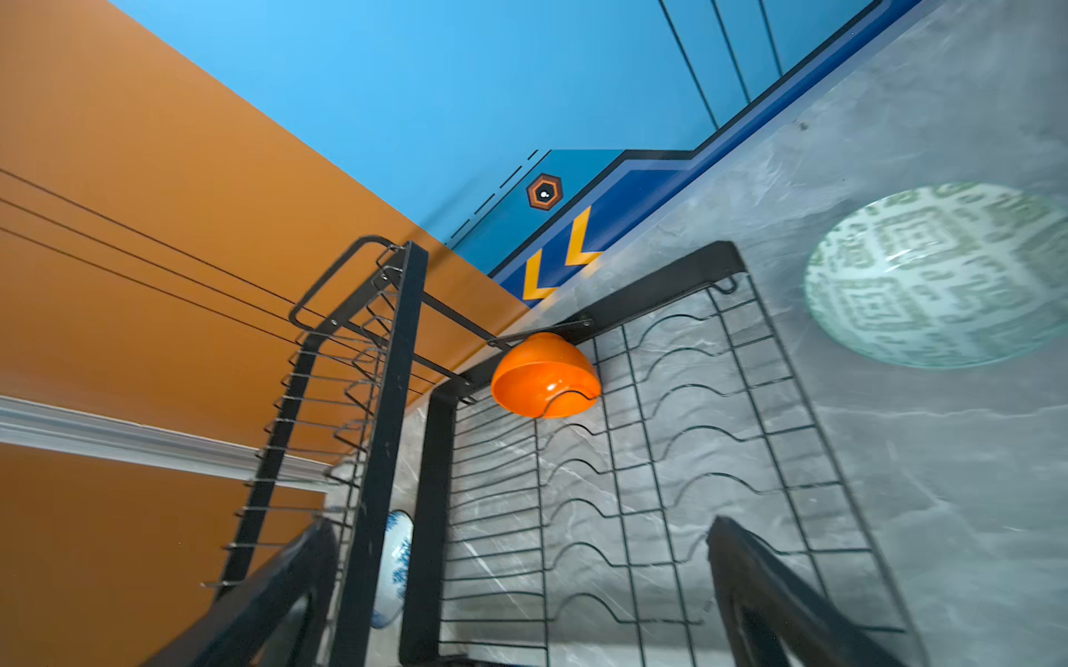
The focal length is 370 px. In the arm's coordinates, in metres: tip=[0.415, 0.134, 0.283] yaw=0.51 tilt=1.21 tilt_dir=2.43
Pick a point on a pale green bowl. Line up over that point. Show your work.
Pale green bowl: pixel (930, 277)
Spot straight below the gripper: (776, 574)
Error right in the image ~ 0.155 m
Error up in the image ~ 0.158 m
Image right, in the arm's axes = (cos(yaw), sin(yaw)) = (cos(0.51), sin(0.51)) = (0.873, 0.488)
Image up, in the arm's axes = (-sin(yaw), cos(yaw)) = (-0.488, 0.873)
Move = error right * image right + error up * image up = 0.155 * (0.873, 0.488) + 0.158 * (-0.488, 0.873) = (0.058, 0.214) m
Target = tip + move = (0.415, 0.134) + (0.058, 0.214) = (0.473, 0.348) m
Distance to move = sqrt(0.058**2 + 0.214**2) = 0.222 m
Lined up before the move (within 0.02 m)? 0.222 >= 0.02, so no
